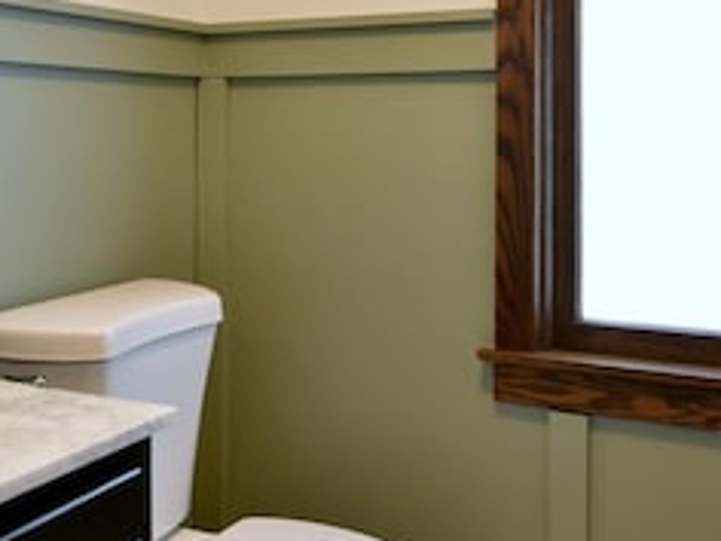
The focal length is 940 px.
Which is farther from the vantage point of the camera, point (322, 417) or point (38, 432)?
point (322, 417)

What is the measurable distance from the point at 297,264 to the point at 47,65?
25.9 inches

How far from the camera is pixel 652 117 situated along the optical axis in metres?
1.73

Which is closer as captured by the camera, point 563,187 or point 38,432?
point 38,432

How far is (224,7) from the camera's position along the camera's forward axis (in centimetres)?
197

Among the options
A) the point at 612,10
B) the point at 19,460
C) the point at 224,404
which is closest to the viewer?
the point at 19,460

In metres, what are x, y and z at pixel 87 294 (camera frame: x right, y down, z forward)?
(-0.48, 0.04, 1.66)

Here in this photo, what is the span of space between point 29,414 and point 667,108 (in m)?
1.21

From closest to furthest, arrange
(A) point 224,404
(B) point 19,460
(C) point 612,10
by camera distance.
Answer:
(B) point 19,460, (C) point 612,10, (A) point 224,404

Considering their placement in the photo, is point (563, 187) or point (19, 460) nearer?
point (19, 460)

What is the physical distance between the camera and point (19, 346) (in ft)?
4.67

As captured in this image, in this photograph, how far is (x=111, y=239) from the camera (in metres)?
1.80

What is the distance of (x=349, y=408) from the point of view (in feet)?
6.45

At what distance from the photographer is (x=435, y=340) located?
6.15 ft

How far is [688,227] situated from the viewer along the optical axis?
1.73 metres

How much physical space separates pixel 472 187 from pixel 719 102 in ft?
1.52

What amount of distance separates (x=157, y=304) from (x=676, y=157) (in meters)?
0.96

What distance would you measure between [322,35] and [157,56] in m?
0.34

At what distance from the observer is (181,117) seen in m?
1.98

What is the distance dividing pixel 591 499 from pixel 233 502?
77 cm

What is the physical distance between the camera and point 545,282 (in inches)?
70.7

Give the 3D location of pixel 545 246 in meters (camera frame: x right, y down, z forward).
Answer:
(0.34, -0.05, 1.78)

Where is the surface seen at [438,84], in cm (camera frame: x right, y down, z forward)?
(15, -36, 179)
